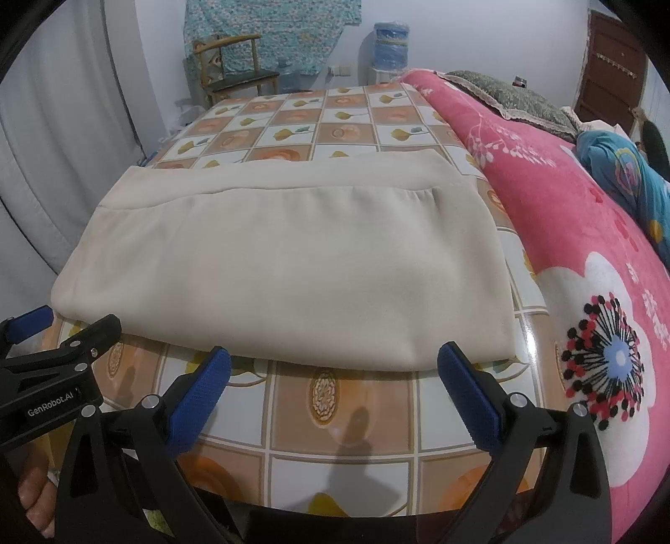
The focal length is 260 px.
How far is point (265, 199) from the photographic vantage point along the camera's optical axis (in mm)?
207

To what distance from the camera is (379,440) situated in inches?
5.53

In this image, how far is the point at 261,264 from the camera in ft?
0.568

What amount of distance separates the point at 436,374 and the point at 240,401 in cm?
13.9

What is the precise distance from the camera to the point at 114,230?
0.228 metres

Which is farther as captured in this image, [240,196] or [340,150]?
[340,150]

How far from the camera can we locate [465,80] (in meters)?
0.491

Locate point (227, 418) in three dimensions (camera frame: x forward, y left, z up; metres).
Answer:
(0.150, 0.073, -0.099)

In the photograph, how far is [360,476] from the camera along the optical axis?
0.127m

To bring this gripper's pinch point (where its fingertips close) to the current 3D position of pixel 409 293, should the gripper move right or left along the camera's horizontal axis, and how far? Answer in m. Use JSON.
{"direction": "right", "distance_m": 0.052}

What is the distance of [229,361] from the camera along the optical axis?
10.9 cm

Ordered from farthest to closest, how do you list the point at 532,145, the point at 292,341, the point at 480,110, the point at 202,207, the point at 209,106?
the point at 209,106, the point at 480,110, the point at 532,145, the point at 202,207, the point at 292,341

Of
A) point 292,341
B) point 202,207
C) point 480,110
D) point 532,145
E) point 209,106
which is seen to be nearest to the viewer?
point 292,341

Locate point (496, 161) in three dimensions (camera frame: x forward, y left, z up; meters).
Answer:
(0.291, -0.239, 0.167)

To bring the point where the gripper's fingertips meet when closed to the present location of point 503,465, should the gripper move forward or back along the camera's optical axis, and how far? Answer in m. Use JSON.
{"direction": "back", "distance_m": 0.090}

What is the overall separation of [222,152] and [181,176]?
0.122 m

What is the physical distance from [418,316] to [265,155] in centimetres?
31.4

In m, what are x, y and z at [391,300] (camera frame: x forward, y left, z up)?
(0.166, -0.039, -0.016)

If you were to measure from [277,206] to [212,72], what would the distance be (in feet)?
6.374

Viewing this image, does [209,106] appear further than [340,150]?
Yes

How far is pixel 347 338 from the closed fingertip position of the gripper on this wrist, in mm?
28

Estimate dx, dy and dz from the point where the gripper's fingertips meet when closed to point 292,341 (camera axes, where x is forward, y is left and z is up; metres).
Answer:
(0.023, 0.025, -0.003)

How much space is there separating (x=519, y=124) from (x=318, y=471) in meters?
0.725

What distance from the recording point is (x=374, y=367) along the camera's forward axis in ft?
0.519

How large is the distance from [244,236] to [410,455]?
0.194 m

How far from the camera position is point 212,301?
157mm

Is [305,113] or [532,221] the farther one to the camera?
[305,113]
